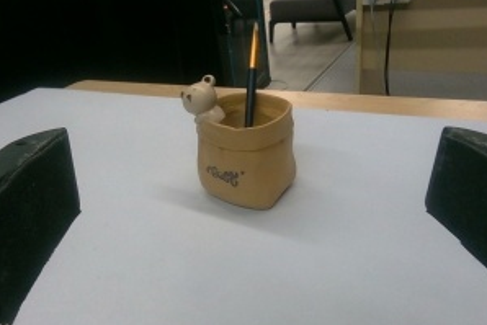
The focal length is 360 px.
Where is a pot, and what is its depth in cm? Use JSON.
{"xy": [245, 162], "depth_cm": 27.0}
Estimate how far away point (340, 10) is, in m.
3.21
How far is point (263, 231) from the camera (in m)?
0.27
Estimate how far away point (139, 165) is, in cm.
38.9
